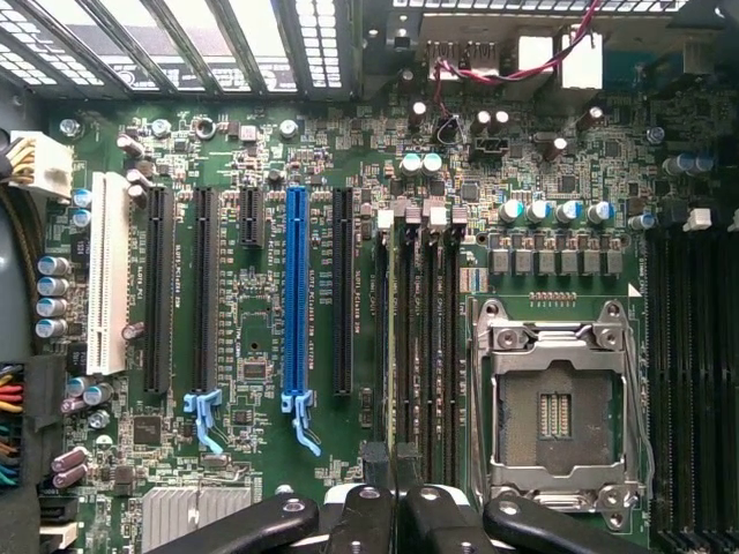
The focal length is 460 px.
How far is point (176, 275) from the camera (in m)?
0.207
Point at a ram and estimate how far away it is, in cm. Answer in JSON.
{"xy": [385, 345], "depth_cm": 20.4}
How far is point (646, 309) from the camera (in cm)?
21.1
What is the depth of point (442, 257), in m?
0.207
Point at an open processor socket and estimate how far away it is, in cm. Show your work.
Pixel: (555, 405)
Edges: (472, 412), (642, 416)
Size in pixels = √((642 − 472)² + (416 − 412)²) = 170 px
Actual size ≈ 7.8 cm
Distance from the camera = focal length × actual size ÷ size in pixels = 460 × 7.8 ÷ 170 = 21.1 cm
